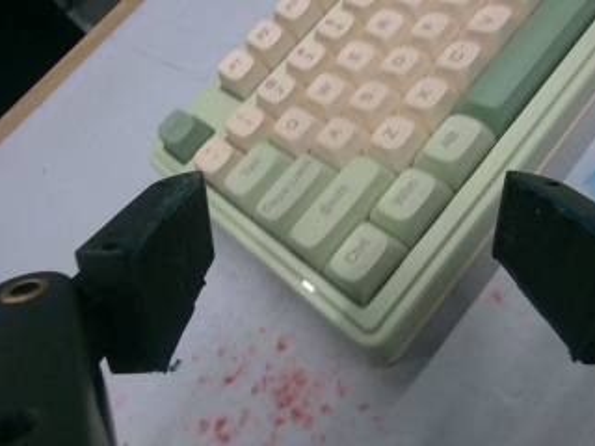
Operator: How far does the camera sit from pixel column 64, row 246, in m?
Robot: 0.236 m
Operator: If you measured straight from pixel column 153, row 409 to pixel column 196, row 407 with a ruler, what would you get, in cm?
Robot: 2.0 cm
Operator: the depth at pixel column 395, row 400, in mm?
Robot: 123 mm
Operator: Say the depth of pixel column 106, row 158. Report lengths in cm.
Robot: 26.2 cm
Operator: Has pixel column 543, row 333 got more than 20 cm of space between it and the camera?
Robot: no
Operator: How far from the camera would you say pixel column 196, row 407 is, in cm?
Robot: 15.2 cm
